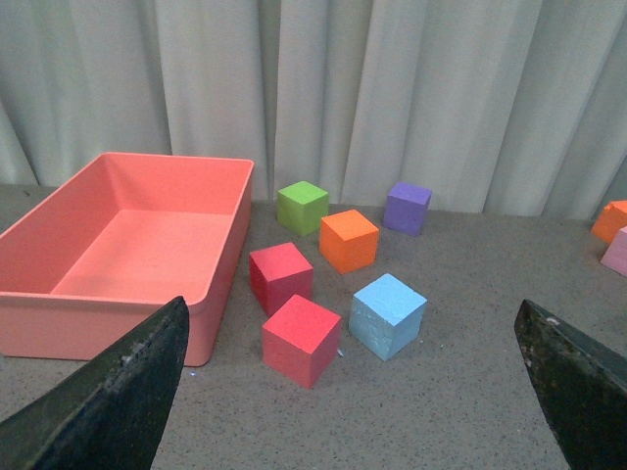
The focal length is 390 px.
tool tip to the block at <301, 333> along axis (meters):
0.21
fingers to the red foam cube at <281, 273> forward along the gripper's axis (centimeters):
30
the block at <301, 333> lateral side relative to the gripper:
left
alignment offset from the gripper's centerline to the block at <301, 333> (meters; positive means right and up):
(-0.02, -0.20)
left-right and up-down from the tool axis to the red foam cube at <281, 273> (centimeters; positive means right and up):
(-5, -19)
